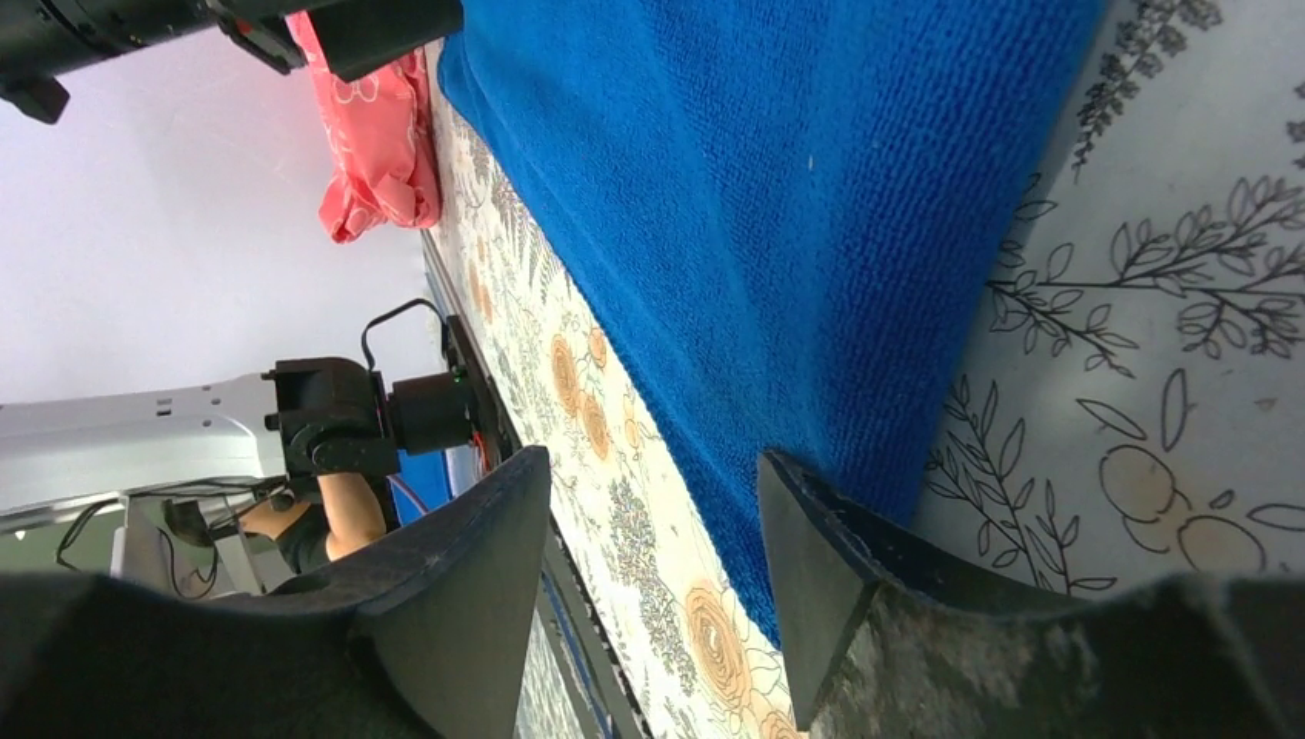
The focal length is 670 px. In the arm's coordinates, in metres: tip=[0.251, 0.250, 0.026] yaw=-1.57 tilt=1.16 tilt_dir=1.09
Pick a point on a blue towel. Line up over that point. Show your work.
Blue towel: at (768, 154)
Where the gripper would land: (746, 431)
Error right in the picture ≈ 0.001 m
Error up in the picture ≈ 0.063 m
Picture right, in the arm's axes = (cos(yaw), sin(yaw)) = (cos(-1.57), sin(-1.57)) = (0.001, -1.000)
Picture up, in the arm's axes = (-sin(yaw), cos(yaw)) = (1.000, 0.001)
Move = error right * picture right + error up * picture up = 0.001 * (0.001, -1.000) + 0.063 * (1.000, 0.001) = (0.063, -0.001) m
Goal = tip + move = (0.251, 0.250) + (0.063, -0.001) = (0.314, 0.249) m
Length of the move = sqrt(0.063^2 + (-0.001)^2) = 0.063 m
Lined up before the move (within 0.02 m)? 0.063 >= 0.02, so no
